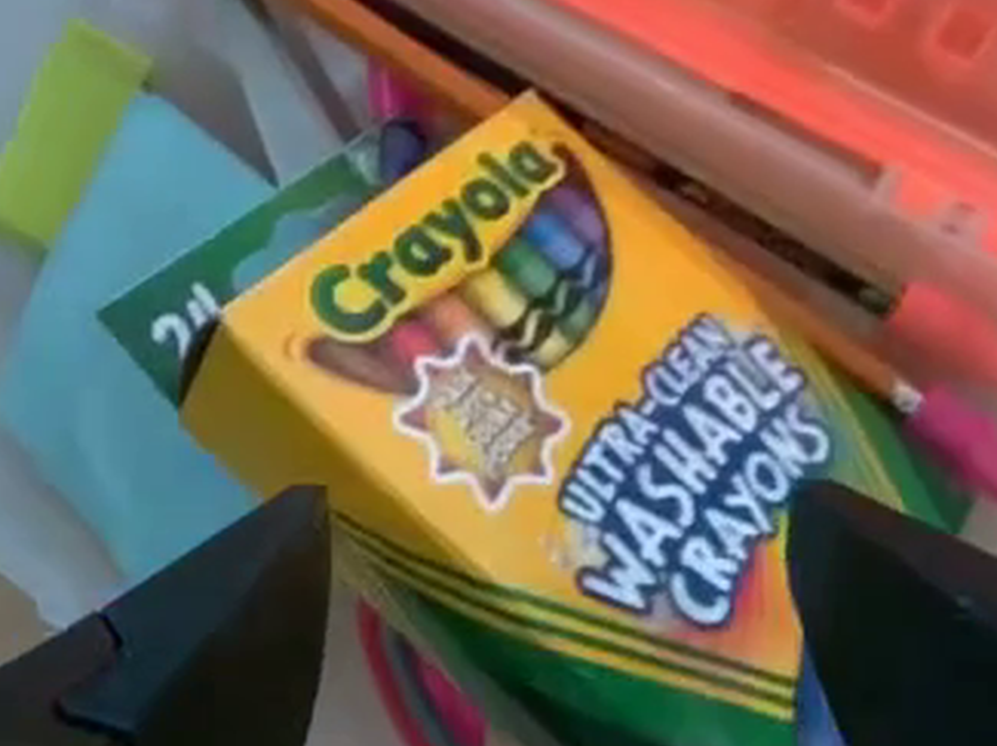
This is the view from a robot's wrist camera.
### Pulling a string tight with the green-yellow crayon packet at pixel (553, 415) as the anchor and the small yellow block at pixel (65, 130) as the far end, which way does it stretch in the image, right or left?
left

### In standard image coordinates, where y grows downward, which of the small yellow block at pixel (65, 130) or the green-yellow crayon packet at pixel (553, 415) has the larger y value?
the green-yellow crayon packet

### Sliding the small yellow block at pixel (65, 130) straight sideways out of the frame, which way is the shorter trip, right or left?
left

